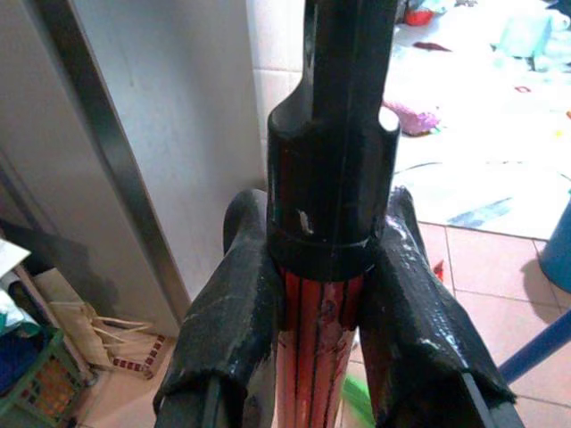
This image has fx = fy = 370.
Of the spot at pixel <457, 288> and the spot at pixel <155, 139>, the one nearer the lens is the spot at pixel <155, 139>.
The additional distance from the camera to the spot at pixel <147, 364>, beyond the spot at pixel <202, 152>, is 13.1 centimeters.
The estimated distance from the spot at pixel <319, 222> to the spot at pixel <202, 152> is 73.3 centimeters.
Of the spot at pixel <539, 255> and the spot at pixel <319, 222>, the one nearer the lens is the spot at pixel <319, 222>.
The spot at pixel <512, 218> is at a depth of 132.6 centimeters.
Between the spot at pixel <512, 218> and the spot at pixel <155, 139>, the distance is 127.8 centimeters.
